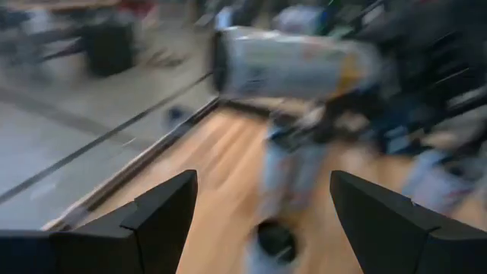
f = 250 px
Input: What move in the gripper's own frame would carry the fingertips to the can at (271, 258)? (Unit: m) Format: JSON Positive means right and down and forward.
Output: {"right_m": 0.016, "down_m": 0.140, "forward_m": 0.093}
